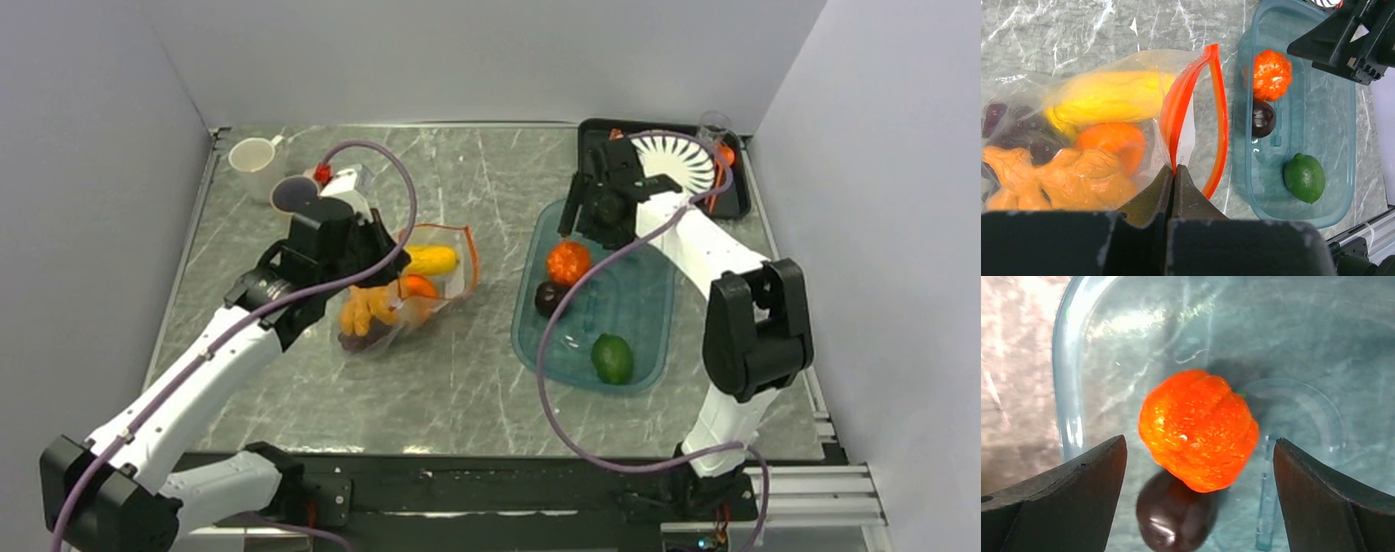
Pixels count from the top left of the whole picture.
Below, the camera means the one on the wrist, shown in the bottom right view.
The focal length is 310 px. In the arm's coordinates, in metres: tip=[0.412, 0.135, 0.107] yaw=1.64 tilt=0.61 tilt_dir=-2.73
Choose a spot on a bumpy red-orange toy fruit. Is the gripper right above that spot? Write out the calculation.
Bumpy red-orange toy fruit: at (1199, 427)
Where the gripper would land: (1210, 423)
Error right in the image ≈ -0.006 m
Error up in the image ≈ -0.002 m
Image right, in the arm's axes = (cos(yaw), sin(yaw)) = (cos(1.64), sin(1.64)) = (-0.069, 0.998)
Image up, in the arm's axes = (-sin(yaw), cos(yaw)) = (-0.998, -0.069)
Move = error right × image right + error up × image up = -0.006 × (-0.069, 0.998) + (-0.002) × (-0.998, -0.069) = (0.002, -0.006) m
New position = tip + move = (0.412, 0.135) + (0.002, -0.006) = (0.414, 0.129) m
Length of the move = √(0.002² + (-0.006)²) = 0.006 m
Lined up (within 0.02 m)? 0.006 < 0.02, so yes
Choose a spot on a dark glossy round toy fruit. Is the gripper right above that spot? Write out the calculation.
Dark glossy round toy fruit: at (1173, 518)
Where the gripper would land: (1210, 423)
Error right in the image ≈ -0.029 m
Error up in the image ≈ -0.077 m
Image right, in the arm's axes = (cos(yaw), sin(yaw)) = (cos(1.64), sin(1.64)) = (-0.069, 0.998)
Image up, in the arm's axes = (-sin(yaw), cos(yaw)) = (-0.998, -0.069)
Move = error right × image right + error up × image up = -0.029 × (-0.069, 0.998) + (-0.077) × (-0.998, -0.069) = (0.079, -0.024) m
New position = tip + move = (0.412, 0.135) + (0.079, -0.024) = (0.491, 0.111) m
Length of the move = √(0.079² + (-0.024)²) = 0.083 m
Lined up (within 0.02 m)? 0.083 ≥ 0.02, so no
